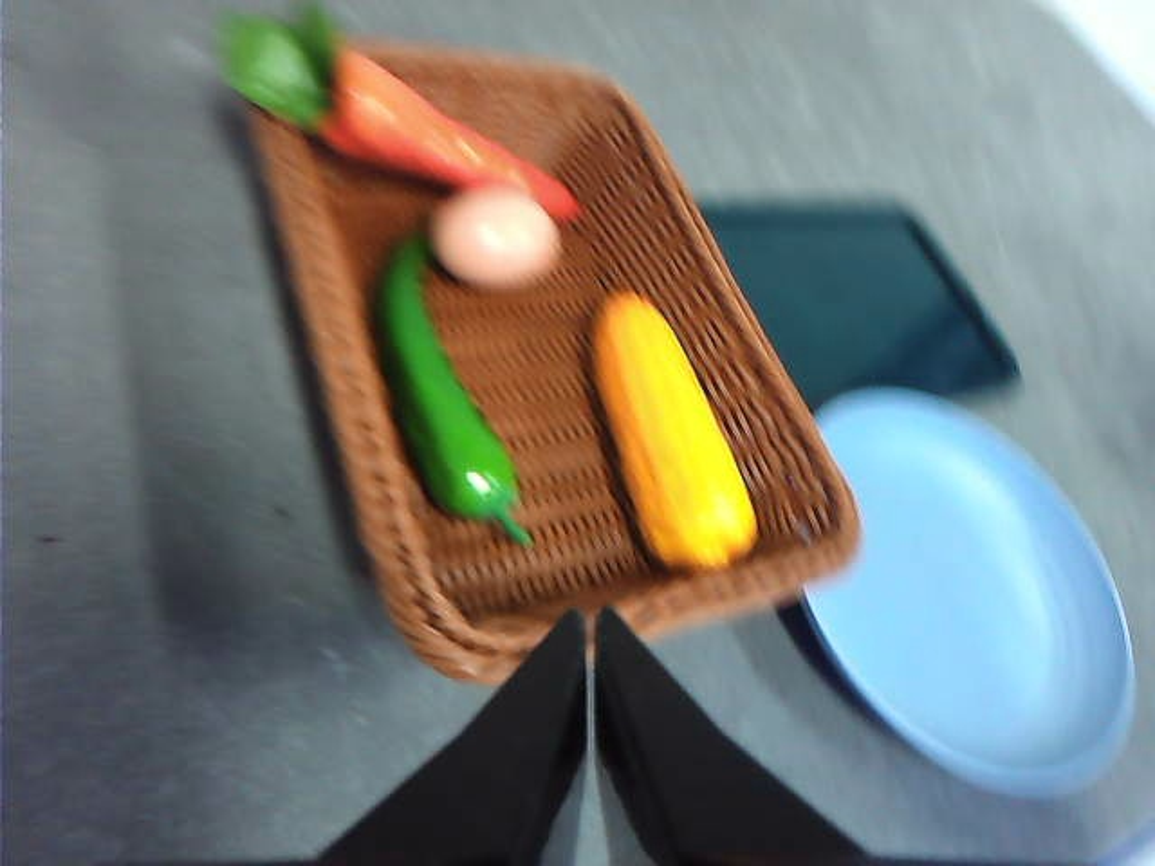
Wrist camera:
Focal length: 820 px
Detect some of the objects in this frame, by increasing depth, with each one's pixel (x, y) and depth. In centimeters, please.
- green chili pepper: [462, 464], 30.7 cm
- brown woven basket: [471, 601], 31.5 cm
- yellow vegetable: [686, 488], 33.0 cm
- orange carrot: [374, 116], 35.6 cm
- pink egg: [489, 237], 37.0 cm
- light blue plate: [977, 614], 41.7 cm
- dark green tray: [847, 296], 51.4 cm

